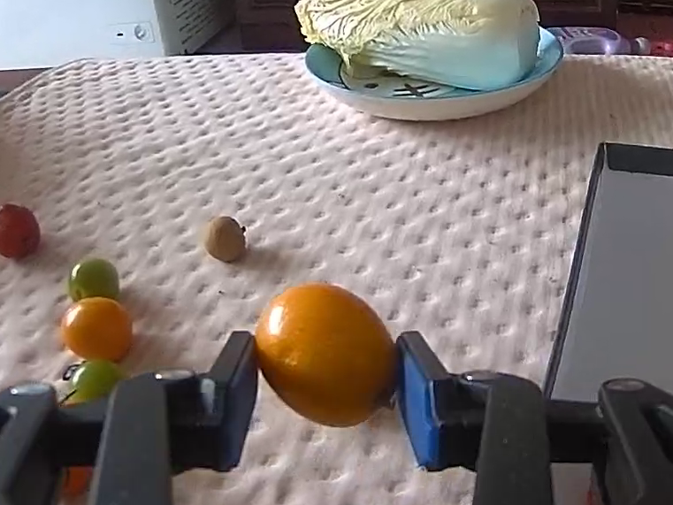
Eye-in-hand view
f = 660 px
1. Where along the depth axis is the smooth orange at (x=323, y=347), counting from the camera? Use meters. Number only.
0.129
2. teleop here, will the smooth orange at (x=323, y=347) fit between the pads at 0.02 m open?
no
